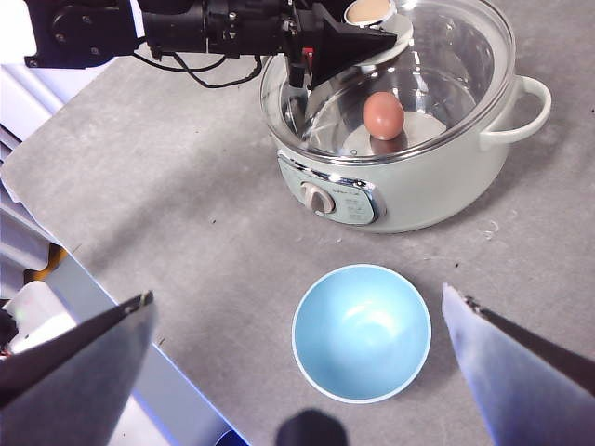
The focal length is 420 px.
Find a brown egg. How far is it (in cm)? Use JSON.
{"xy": [384, 115], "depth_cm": 43.4}
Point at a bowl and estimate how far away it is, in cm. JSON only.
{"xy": [363, 332], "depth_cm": 40.1}
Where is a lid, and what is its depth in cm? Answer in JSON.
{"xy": [445, 66], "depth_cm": 45.2}
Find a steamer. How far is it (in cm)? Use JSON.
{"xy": [410, 200], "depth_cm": 38.1}
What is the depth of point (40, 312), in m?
0.551
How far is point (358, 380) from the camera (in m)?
0.371
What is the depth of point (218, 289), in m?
0.489
